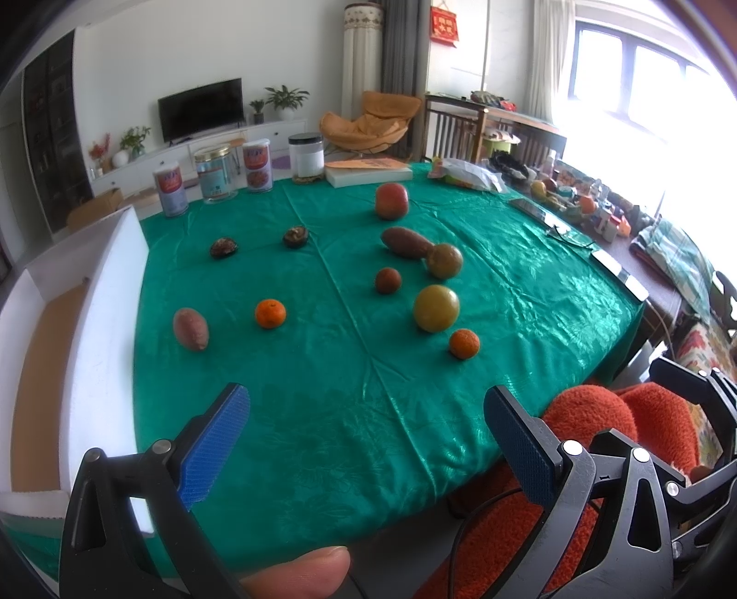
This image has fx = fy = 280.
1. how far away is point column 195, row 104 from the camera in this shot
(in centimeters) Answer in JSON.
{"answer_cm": 186.2}
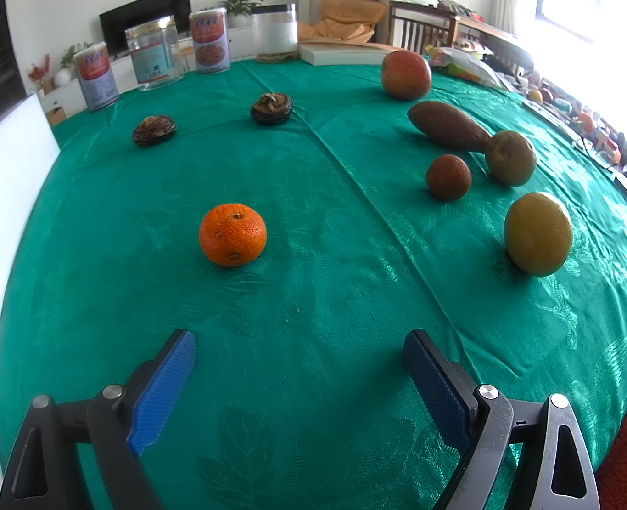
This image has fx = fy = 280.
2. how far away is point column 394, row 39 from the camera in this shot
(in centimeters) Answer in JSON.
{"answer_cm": 180.5}
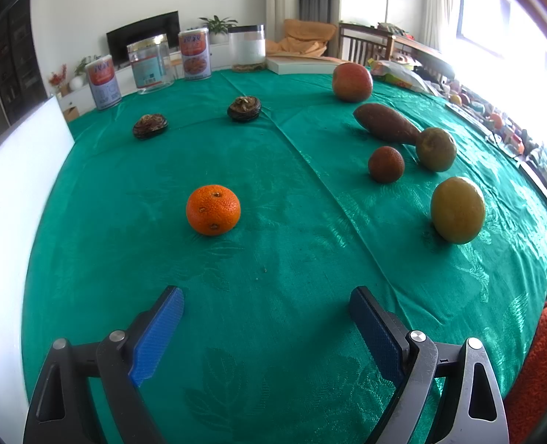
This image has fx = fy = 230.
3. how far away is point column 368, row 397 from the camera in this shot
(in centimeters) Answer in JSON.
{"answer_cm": 7.9}
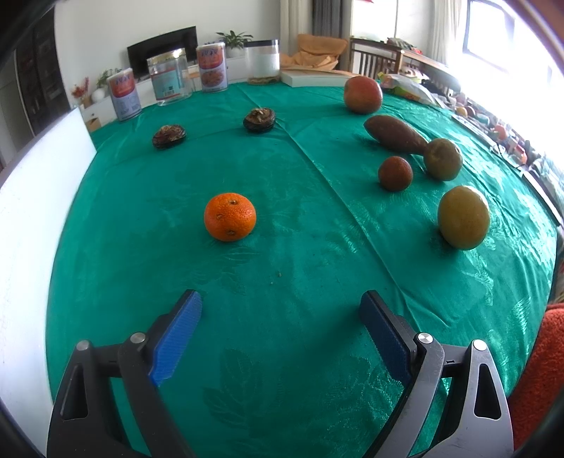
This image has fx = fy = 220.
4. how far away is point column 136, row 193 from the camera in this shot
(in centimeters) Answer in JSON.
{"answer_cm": 18.1}
